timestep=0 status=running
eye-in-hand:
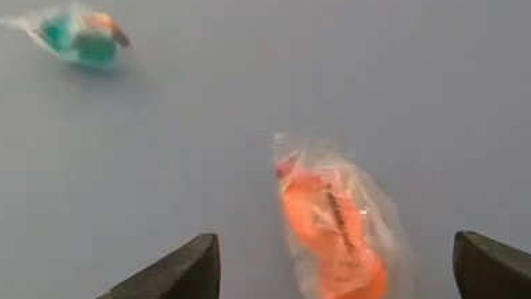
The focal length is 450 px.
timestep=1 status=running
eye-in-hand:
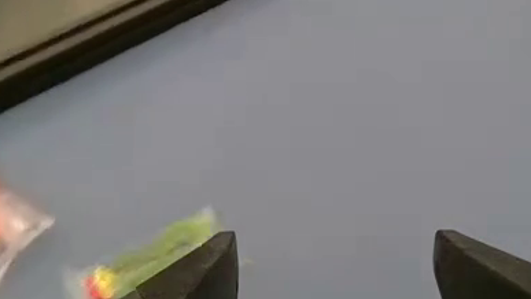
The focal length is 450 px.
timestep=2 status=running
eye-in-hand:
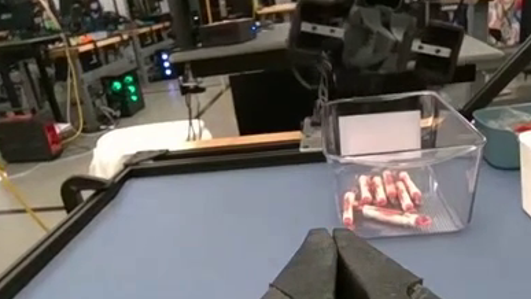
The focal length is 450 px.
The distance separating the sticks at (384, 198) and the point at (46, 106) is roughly 448.9 cm.
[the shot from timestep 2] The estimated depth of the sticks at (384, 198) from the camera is 43.5 cm.
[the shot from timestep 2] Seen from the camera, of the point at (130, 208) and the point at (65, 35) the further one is the point at (65, 35).
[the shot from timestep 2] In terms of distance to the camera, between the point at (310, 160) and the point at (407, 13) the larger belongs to the point at (310, 160).
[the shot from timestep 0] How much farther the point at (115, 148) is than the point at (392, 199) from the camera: 4.1 cm.
